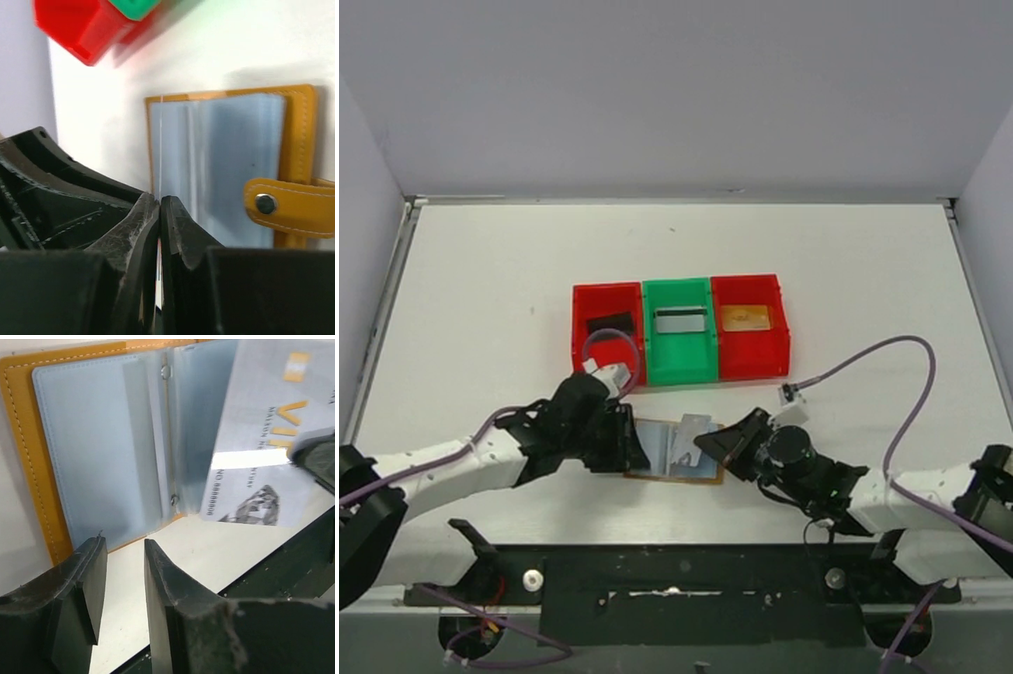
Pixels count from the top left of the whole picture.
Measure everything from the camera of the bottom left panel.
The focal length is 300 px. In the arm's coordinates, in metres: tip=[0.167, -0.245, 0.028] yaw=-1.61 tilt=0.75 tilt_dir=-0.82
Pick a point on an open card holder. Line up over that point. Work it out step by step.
Open card holder: at (102, 450)
Spot straight below the gripper: (107, 530)
Gap right in the picture ≈ -0.001 m
Gap up in the picture ≈ 0.043 m
Picture right, in the arm's axes = (cos(yaw), sin(yaw)) = (cos(-1.61), sin(-1.61)) = (-0.039, -0.999)
Picture up, in the arm's axes = (-sin(yaw), cos(yaw)) = (0.999, -0.039)
Move = gap right * picture right + gap up * picture up = -0.001 * (-0.039, -0.999) + 0.043 * (0.999, -0.039) = (0.043, -0.001) m
Goal = tip + move = (0.167, -0.245) + (0.043, -0.001) = (0.210, -0.246) m
Length of the move = sqrt(0.043^2 + (-0.001)^2) = 0.043 m
Lined up before the move (within 0.02 m)? 0.043 >= 0.02, so no
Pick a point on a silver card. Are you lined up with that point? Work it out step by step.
Silver card: at (274, 423)
Spot straight below the gripper: (107, 530)
Gap right in the picture ≈ 0.057 m
Gap up in the picture ≈ 0.058 m
Picture right, in the arm's axes = (cos(yaw), sin(yaw)) = (cos(-1.61), sin(-1.61)) = (-0.039, -0.999)
Picture up, in the arm's axes = (-sin(yaw), cos(yaw)) = (0.999, -0.039)
Move = gap right * picture right + gap up * picture up = 0.057 * (-0.039, -0.999) + 0.058 * (0.999, -0.039) = (0.056, -0.059) m
Goal = tip + move = (0.167, -0.245) + (0.056, -0.059) = (0.223, -0.304) m
Length of the move = sqrt(0.056^2 + (-0.059)^2) = 0.081 m
Lined up (within 0.02 m)? 0.081 >= 0.02, so no
